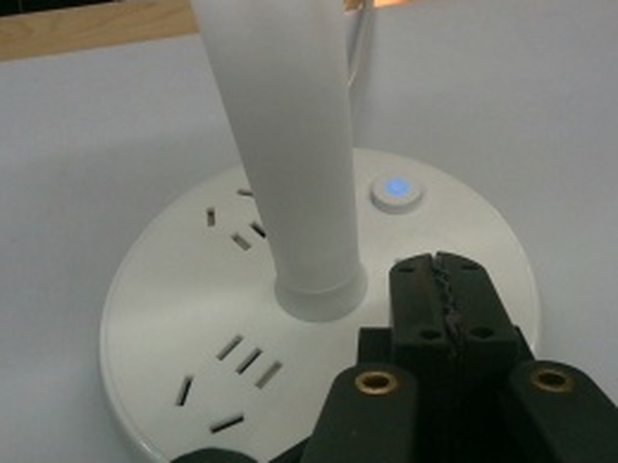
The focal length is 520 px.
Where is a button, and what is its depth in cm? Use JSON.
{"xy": [397, 192], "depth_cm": 15.6}
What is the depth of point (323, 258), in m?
0.12
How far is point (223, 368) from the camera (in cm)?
12.5
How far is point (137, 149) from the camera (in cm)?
21.7
